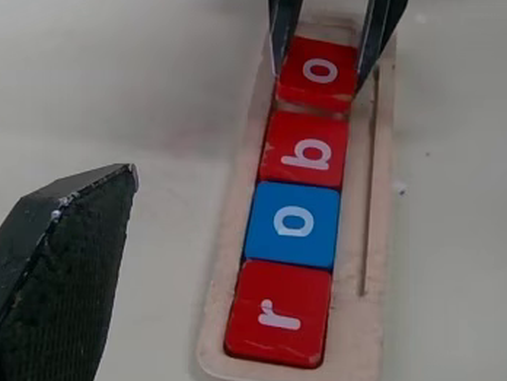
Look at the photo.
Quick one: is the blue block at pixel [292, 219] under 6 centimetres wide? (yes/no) Yes
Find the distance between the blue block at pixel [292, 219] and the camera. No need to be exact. Looks like 20 centimetres.
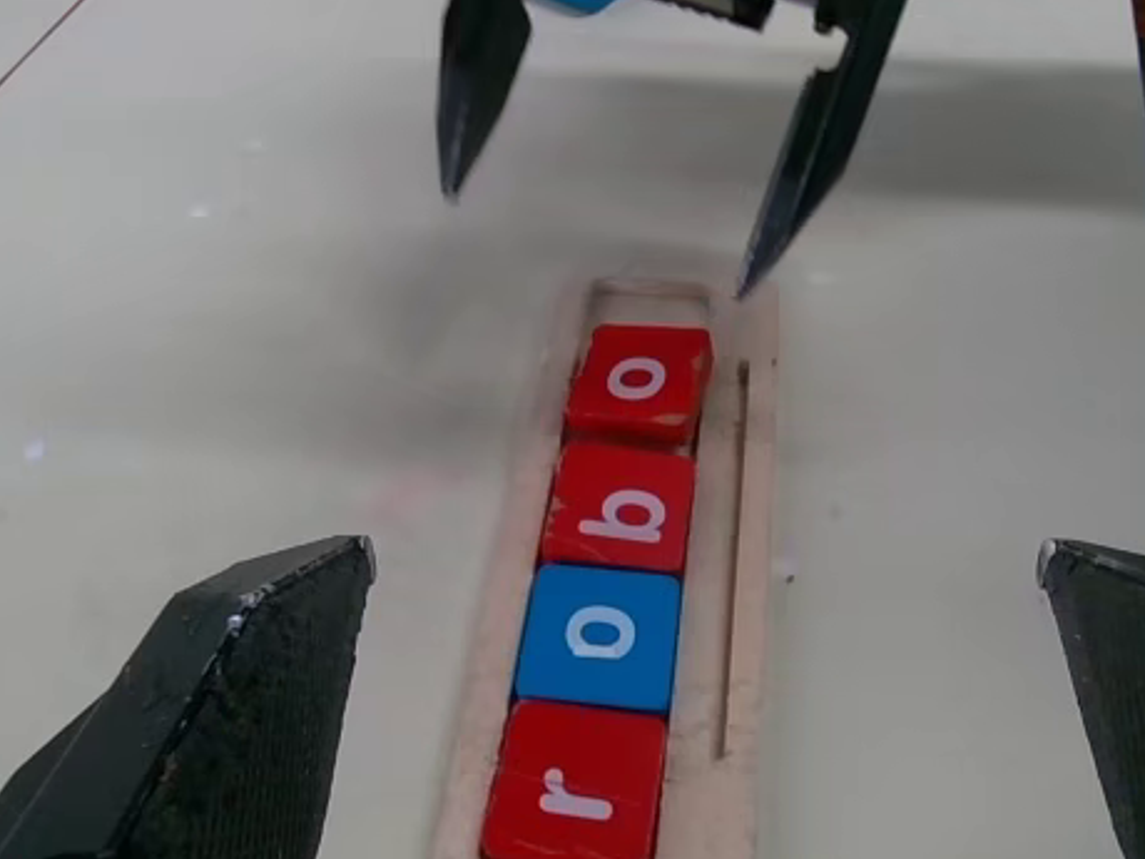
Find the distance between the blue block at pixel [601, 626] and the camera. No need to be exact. Looks like 20 centimetres.
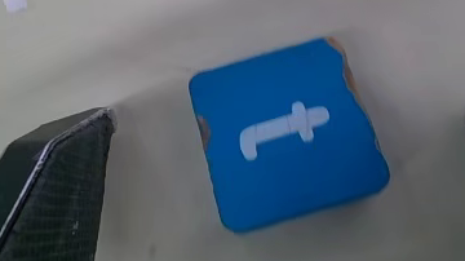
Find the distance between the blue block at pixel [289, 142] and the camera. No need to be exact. Looks like 9 centimetres.
